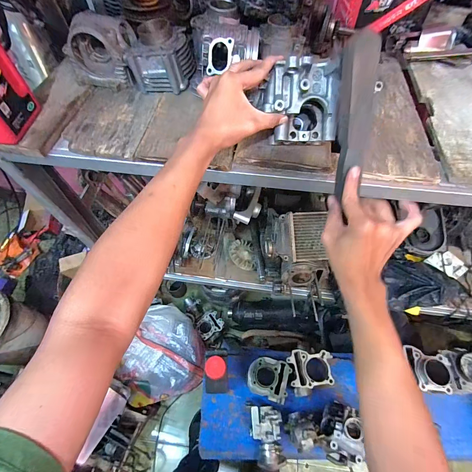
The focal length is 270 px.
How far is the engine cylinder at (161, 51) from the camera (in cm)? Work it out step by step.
Edges: (161, 18), (161, 92)
Physical span ≈ 15.0 cm
Apparent span = 92 - 18 = 74 px
Distance from the camera = focal length · physical span / apparent span = 270 · 15.0 / 74 = 54.7 cm
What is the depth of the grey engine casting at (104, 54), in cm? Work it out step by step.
Edges: (97, 13), (97, 86)
Physical span ≈ 14.5 cm
Apparent span = 86 - 13 = 73 px
Distance from the camera = focal length · physical span / apparent span = 270 · 14.5 / 73 = 53.6 cm
